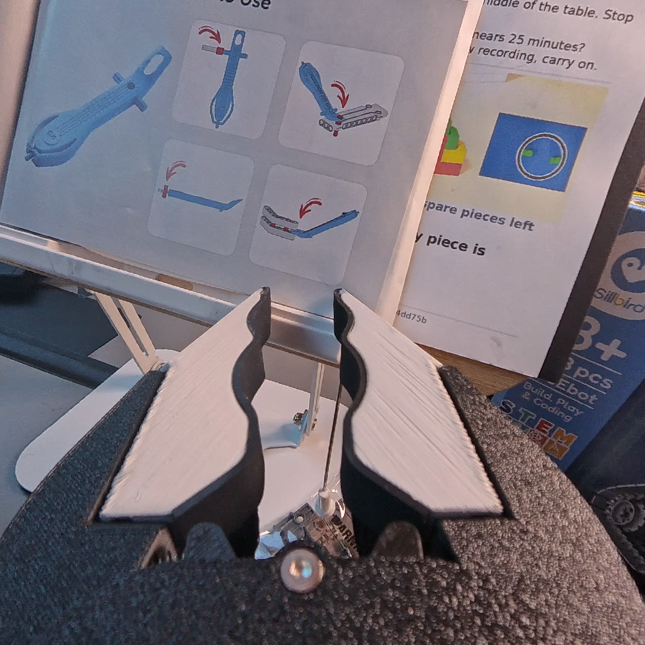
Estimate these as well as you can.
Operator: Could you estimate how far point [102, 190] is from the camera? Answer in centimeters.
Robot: Approximately 16.3 cm
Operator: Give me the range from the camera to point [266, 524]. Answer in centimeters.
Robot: Approximately 24.2 cm
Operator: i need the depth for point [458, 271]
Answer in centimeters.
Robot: Approximately 14.9 cm
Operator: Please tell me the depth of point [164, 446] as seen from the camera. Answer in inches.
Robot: Approximately 2.8 in
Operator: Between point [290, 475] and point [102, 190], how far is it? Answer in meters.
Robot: Approximately 0.221 m
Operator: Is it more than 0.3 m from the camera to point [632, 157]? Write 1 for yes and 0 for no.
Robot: 0
